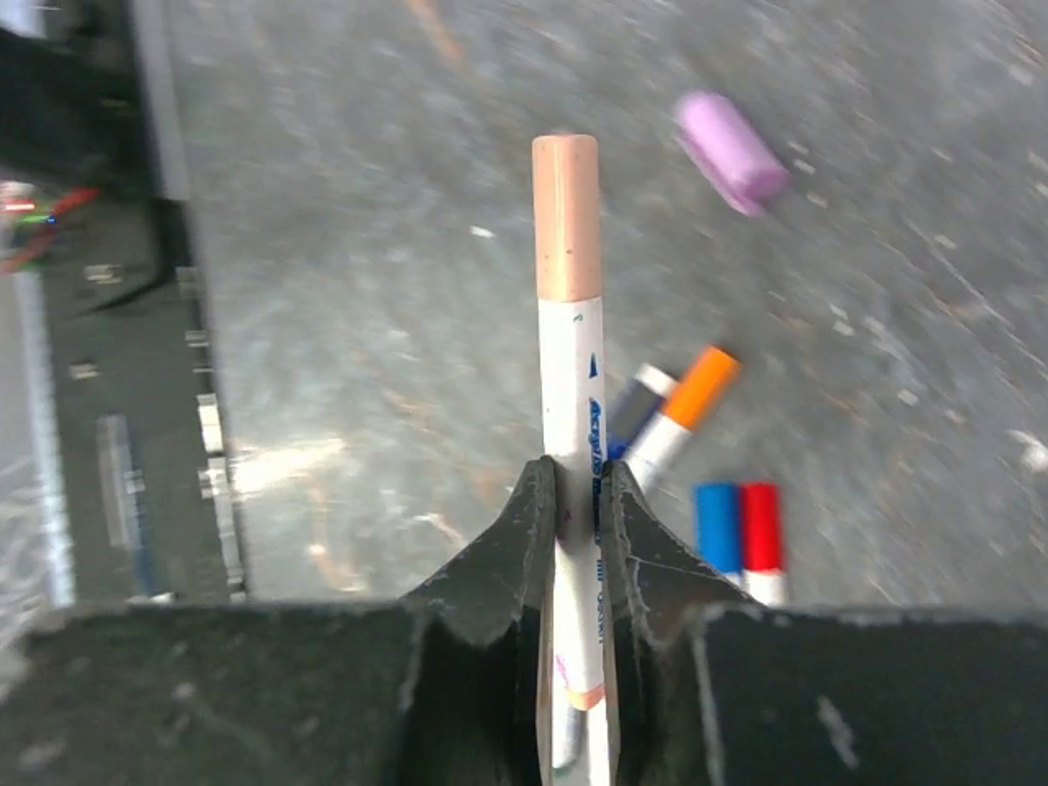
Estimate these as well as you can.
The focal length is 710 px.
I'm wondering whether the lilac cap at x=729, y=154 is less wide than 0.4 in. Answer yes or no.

No

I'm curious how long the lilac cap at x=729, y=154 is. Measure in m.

Somewhere around 0.046 m.

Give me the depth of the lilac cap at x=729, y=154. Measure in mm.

244 mm from the camera.

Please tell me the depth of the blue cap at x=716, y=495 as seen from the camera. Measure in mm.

It's roughly 246 mm from the lens.

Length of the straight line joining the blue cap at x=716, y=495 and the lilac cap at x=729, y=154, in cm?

Approximately 11.8 cm.

